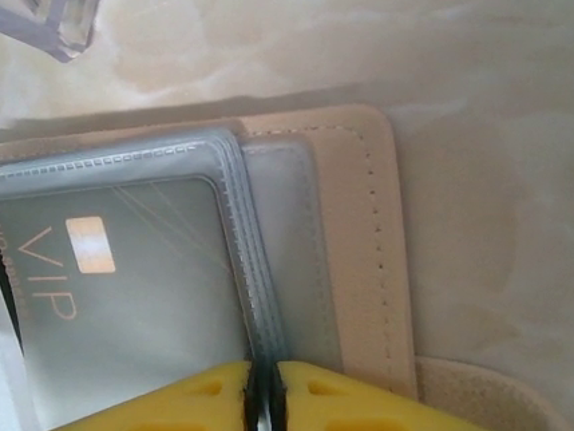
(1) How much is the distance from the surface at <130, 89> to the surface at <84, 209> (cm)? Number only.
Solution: 2.4
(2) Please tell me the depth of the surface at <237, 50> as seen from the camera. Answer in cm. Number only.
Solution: 8.2
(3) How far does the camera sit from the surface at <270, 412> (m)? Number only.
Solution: 0.098
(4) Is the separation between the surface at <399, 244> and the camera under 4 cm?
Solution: No
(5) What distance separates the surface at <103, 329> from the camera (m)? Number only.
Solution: 0.104
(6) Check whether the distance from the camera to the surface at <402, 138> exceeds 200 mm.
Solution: No
